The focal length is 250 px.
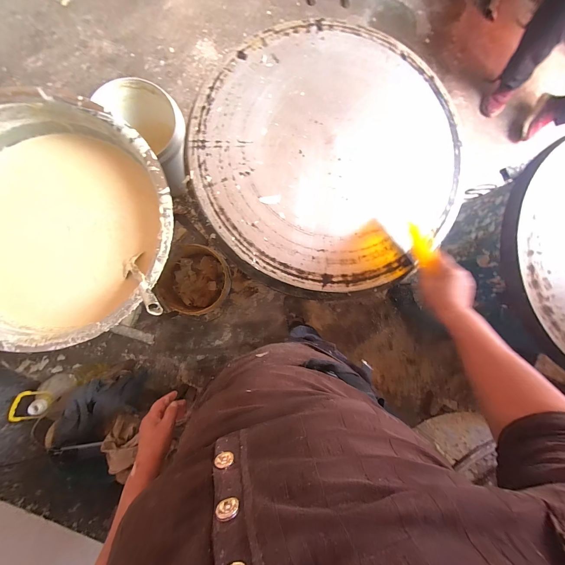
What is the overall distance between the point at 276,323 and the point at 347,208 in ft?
2.605

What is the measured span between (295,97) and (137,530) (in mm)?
710

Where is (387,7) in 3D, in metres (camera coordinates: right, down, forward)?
(0.590, -1.552, 1.430)

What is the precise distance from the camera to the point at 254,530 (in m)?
0.145

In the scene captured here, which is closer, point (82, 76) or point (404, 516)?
point (404, 516)

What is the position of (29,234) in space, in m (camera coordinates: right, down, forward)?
(-0.710, -0.136, 0.713)

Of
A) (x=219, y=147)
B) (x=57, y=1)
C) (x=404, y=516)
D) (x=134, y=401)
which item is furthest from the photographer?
(x=57, y=1)

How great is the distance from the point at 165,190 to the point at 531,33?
71.79 inches

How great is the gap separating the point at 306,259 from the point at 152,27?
1.604 metres

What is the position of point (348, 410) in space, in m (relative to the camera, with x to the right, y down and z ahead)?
(0.057, 0.110, 0.217)

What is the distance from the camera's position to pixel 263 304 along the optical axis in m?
1.249

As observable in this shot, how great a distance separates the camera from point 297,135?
0.550m

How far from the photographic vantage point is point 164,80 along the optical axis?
1269 millimetres

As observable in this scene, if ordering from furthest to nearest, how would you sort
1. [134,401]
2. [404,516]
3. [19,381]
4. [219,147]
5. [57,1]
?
[57,1] → [19,381] → [134,401] → [219,147] → [404,516]

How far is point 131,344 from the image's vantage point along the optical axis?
1.200 metres

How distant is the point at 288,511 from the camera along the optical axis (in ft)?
0.483

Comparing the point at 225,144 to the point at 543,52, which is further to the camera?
the point at 543,52

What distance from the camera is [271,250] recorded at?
54.0cm

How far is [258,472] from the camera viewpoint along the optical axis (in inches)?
7.08

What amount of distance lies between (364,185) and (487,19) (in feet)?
5.999

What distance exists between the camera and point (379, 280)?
0.563m

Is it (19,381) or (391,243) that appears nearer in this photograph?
(391,243)

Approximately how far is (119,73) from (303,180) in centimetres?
132.7
